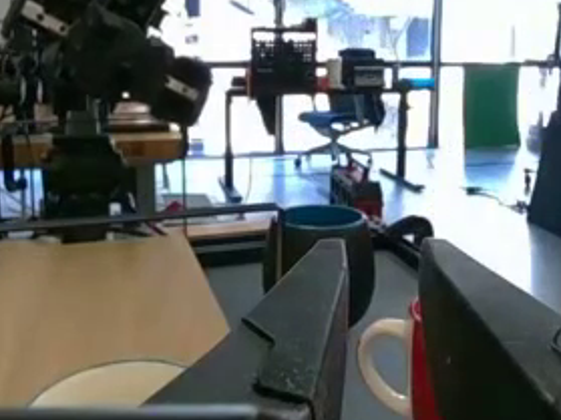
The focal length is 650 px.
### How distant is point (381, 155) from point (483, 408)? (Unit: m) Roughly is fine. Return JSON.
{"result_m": 3.9}

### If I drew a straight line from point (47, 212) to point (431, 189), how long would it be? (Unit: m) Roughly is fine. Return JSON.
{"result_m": 3.3}

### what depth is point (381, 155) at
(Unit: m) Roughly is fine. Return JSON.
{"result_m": 3.9}

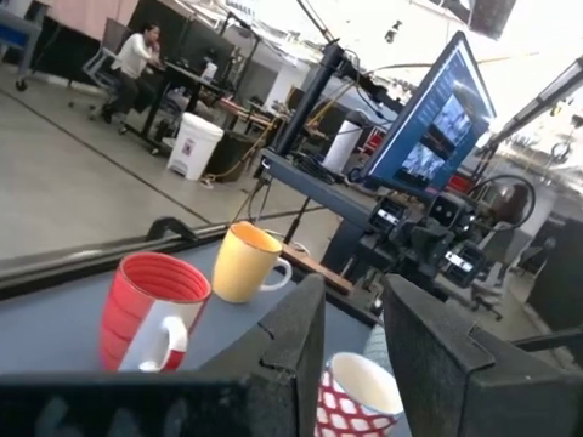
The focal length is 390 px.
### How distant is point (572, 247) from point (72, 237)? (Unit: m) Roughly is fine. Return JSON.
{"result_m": 5.2}

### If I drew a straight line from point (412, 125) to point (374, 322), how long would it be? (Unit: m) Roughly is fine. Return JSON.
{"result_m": 0.6}

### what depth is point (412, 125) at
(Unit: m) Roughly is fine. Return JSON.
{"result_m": 1.1}

